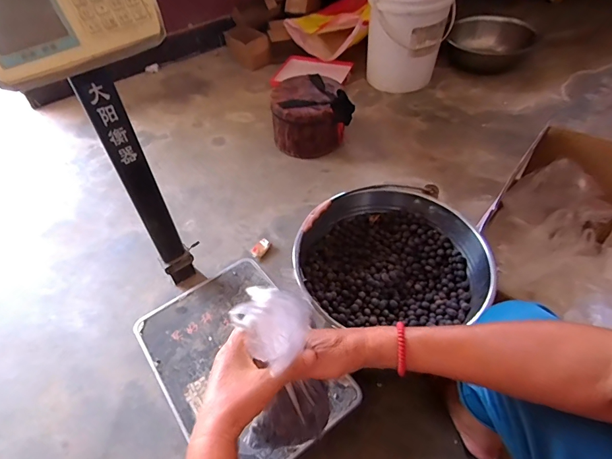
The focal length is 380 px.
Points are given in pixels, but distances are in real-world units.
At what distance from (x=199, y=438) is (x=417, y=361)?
21.6 cm

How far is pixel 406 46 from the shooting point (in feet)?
4.61

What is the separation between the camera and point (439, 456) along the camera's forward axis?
0.73m

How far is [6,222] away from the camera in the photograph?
1.16 meters

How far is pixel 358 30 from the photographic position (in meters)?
1.54

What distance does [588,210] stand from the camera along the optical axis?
800mm

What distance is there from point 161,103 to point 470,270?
141.8cm

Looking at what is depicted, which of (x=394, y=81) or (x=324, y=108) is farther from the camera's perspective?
(x=394, y=81)

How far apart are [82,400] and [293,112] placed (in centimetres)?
96.6

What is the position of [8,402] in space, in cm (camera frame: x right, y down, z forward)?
(-66.4, 38.7, 77.7)

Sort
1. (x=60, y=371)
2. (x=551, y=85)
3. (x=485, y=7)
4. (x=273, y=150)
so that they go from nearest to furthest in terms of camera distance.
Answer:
(x=60, y=371) < (x=273, y=150) < (x=551, y=85) < (x=485, y=7)

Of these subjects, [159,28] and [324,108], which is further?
[324,108]

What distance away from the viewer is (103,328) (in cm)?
89.6

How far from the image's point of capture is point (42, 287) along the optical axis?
971 mm

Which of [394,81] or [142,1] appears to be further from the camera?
[394,81]

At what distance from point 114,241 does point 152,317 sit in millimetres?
404

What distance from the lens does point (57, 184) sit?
4.190 feet

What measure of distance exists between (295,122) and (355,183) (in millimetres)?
273

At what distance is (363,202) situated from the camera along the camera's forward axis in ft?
2.57

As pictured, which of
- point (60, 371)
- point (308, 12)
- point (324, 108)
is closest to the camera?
point (60, 371)

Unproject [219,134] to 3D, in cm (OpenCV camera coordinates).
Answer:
(-33.2, -35.9, 140.0)

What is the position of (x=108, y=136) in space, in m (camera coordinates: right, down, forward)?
(-0.339, -0.160, 0.614)

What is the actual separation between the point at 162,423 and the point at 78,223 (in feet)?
2.26
